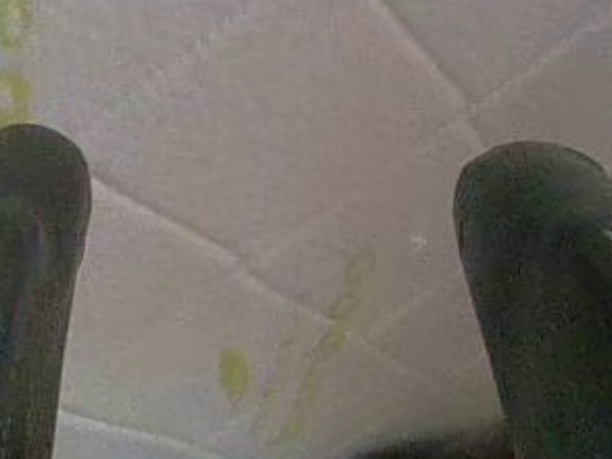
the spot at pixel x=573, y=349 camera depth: 3.1 in
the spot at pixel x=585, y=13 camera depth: 12.5 in
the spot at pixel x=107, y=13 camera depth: 9.1 in
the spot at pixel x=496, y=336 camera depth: 3.9 in
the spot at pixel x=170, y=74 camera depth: 10.2 in
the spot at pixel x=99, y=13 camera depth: 9.1 in
